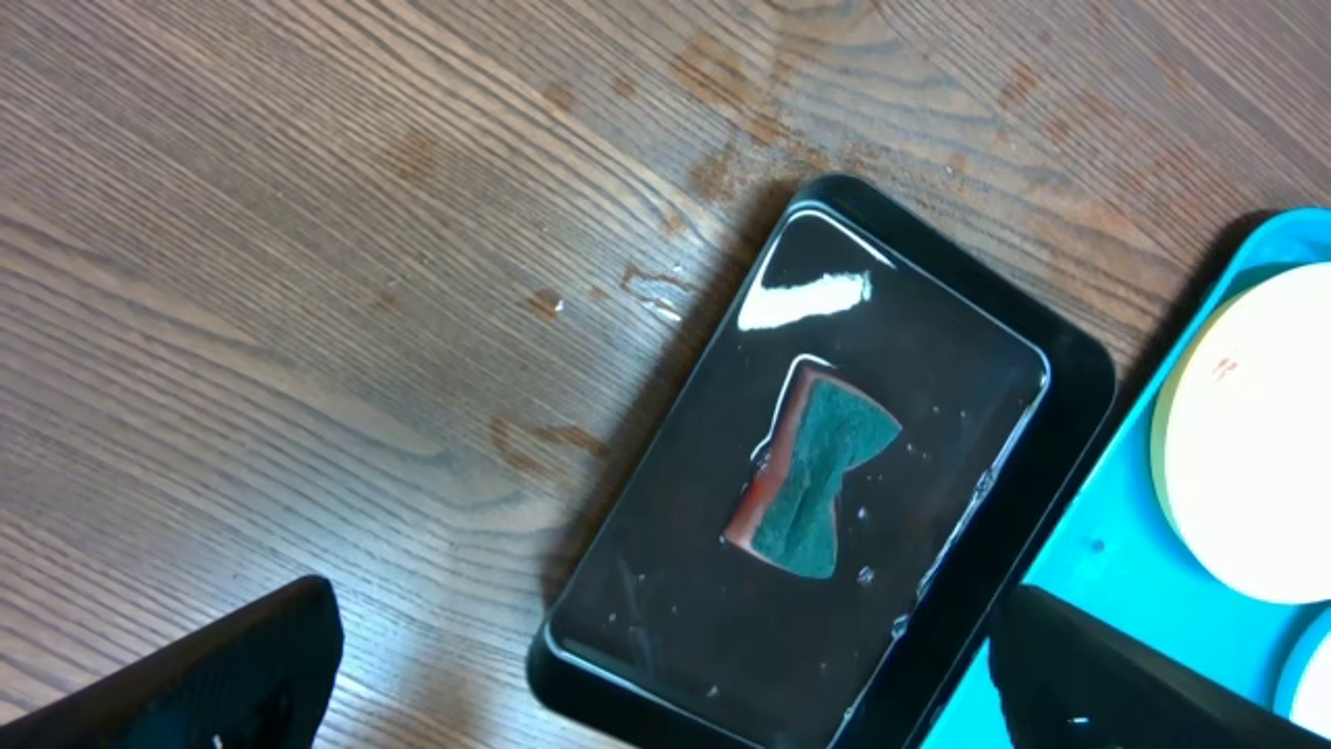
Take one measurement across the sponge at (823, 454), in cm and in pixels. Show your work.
Actual size ≈ 9.7 cm
Edges: (773, 562), (854, 389)
Size in the image = √((854 − 773)² + (562 − 389)²) = 191 px
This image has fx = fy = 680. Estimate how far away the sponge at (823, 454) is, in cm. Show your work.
Depth = focal length × actual size ÷ size in the image = 680 × 9.7 ÷ 191 = 34.5 cm
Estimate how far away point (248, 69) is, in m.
0.28
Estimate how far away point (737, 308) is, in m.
0.33
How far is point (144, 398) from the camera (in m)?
0.29
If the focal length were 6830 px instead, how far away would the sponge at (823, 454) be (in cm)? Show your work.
Depth = focal length × actual size ÷ size in the image = 6830 × 9.7 ÷ 191 = 346.9 cm
